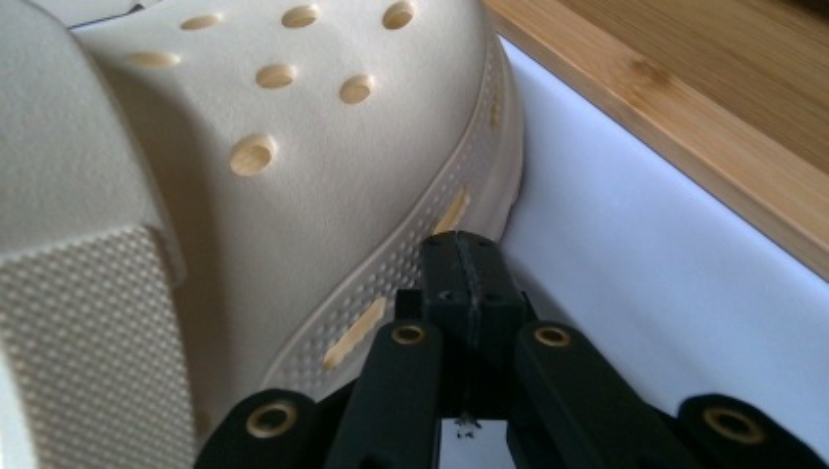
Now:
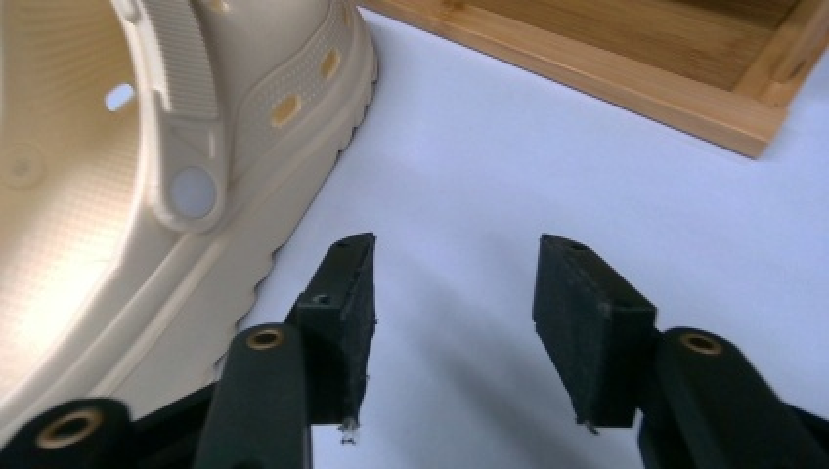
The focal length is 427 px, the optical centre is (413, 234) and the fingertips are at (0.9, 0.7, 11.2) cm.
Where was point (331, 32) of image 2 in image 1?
[469, 154]
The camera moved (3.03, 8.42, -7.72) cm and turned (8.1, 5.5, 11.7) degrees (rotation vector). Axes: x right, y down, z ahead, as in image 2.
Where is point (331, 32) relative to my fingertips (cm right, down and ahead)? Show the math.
Same point in image 1: (469, 154)
Lens distortion: small
With the camera's turn undone = (469, 154) rotated by (-8.1, -5.5, -11.7) degrees = (416, 210)
Disparity in y = 210 - 32 = 178 px
Pixels from centre = 210 - 234 = -24 px
Depth = (focal length * move down - pixels from centre * move ahead) / disparity = (427 * 8.42 - (-24) * (-7.72)) / 178 = (3595.34 - 185.28) / 178 = 3410.06 / 178 = 19.2 cm
Right of the camera = (x - centre x) * depth / focal length = (331 - 413) * 19.2 / 427 = -3.7 cm
Down from the camera = (y - centre y) * depth / focal length = (32 - 234) * 19.2 / 427 = -9.1 cm
Offset = (right, down, depth) - fingertips = (-3.7, -9.1, 19.2) - (0.9, 0.7, 11.2) = (-4.6, -9.8, 8.0) cm
If I closed now, would that point be between the fingertips? no
